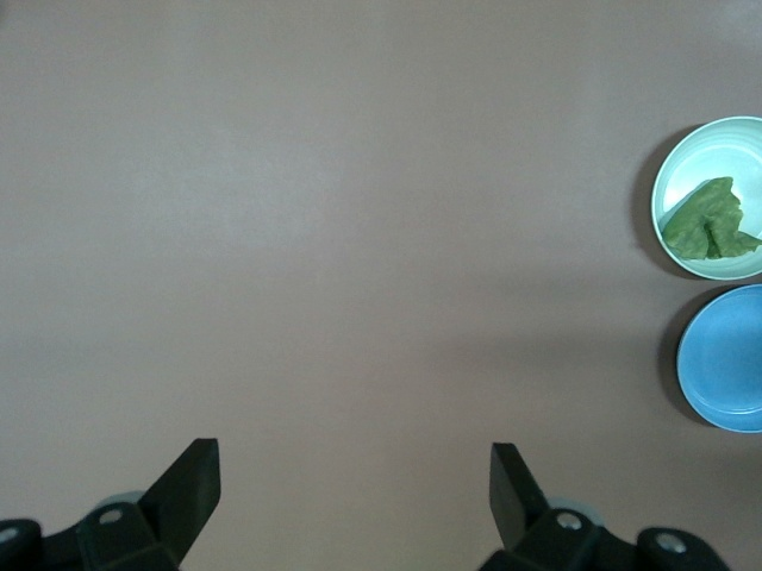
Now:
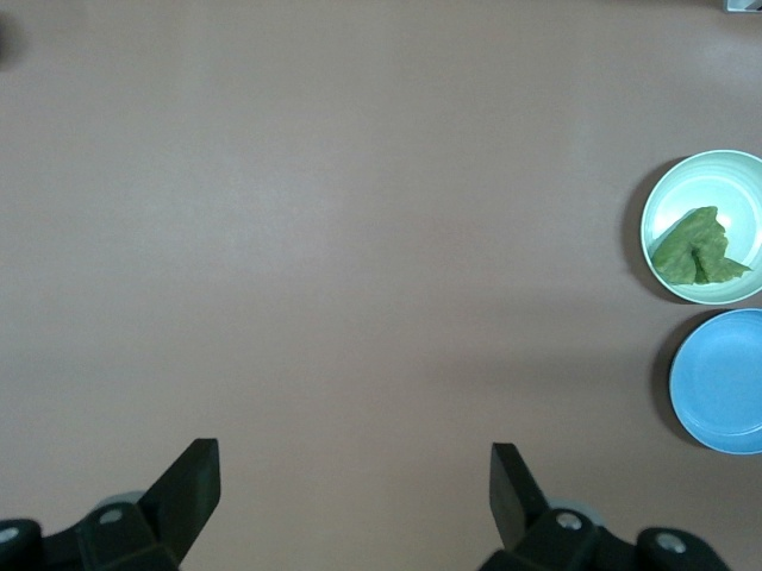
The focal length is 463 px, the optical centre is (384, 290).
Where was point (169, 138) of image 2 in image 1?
[157, 108]
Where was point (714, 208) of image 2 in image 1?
[730, 179]
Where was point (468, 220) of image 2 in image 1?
[471, 193]
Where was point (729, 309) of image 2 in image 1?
[741, 285]
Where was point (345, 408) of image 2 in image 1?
[345, 388]
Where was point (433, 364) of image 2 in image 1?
[435, 343]
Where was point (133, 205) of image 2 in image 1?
[122, 179]
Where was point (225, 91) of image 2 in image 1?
[215, 57]
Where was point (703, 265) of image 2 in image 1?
[715, 239]
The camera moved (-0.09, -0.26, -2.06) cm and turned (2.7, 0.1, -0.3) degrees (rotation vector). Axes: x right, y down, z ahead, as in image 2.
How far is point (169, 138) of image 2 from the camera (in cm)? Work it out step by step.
Same point in image 1: (157, 108)
Lens distortion: small
Without the rotation = (157, 108) rotated by (-2.7, -0.1, 0.3) degrees = (161, 131)
Shift in x = 161 − 169 = -8 px, too small to triangulate
Depth by eye ≈ 61.3 cm
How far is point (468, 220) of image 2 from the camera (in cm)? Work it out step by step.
Same point in image 1: (471, 193)
Lens distortion: small
Without the rotation = (471, 193) rotated by (-2.7, -0.1, 0.3) degrees = (470, 216)
Shift in y = 216 − 220 = -4 px, too small to triangulate
Depth by eye ≈ 61.9 cm
